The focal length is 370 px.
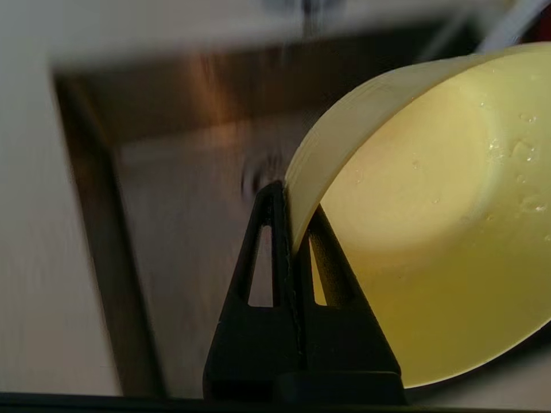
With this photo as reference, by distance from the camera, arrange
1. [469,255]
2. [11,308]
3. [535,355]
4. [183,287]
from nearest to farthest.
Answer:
[469,255]
[11,308]
[535,355]
[183,287]

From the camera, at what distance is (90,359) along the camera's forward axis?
26.9 cm

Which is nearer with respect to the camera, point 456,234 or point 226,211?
point 456,234

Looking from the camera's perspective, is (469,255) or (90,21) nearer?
(469,255)

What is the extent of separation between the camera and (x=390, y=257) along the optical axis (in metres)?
0.189

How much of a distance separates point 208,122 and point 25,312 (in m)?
0.334

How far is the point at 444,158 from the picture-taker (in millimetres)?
173

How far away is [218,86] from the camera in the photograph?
0.450m

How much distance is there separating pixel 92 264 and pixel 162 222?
8.80 inches

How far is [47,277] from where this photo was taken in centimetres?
27.4

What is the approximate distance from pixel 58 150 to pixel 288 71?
0.287 metres

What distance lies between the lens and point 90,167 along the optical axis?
0.383 meters

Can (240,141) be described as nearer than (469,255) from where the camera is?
No

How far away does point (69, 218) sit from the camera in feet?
0.948

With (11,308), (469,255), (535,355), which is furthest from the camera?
(535,355)

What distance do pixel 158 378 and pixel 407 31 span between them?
538 mm

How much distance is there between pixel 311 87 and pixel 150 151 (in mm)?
244

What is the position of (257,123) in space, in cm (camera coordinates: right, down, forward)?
(-2.7, -12.6, 56.8)

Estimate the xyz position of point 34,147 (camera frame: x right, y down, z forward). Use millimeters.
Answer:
(-201, -50, 296)

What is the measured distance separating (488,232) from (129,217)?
436 millimetres

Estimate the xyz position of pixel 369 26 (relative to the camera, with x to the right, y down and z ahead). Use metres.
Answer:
(0.108, -0.207, 0.440)

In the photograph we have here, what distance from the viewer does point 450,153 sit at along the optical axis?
172 millimetres

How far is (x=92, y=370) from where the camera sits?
26.8 centimetres
